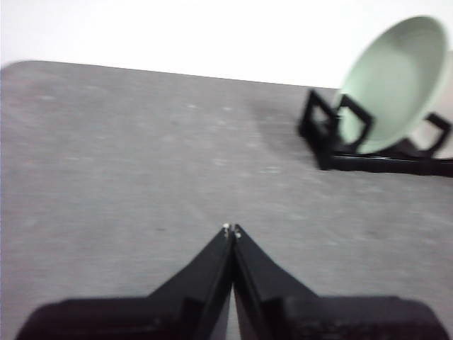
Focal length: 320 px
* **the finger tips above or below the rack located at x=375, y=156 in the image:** below
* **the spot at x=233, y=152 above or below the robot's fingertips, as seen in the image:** above
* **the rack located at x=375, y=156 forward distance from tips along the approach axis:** 32.2 centimeters
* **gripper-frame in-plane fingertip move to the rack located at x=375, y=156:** 20.4 centimeters to the right, 7.1 centimeters down
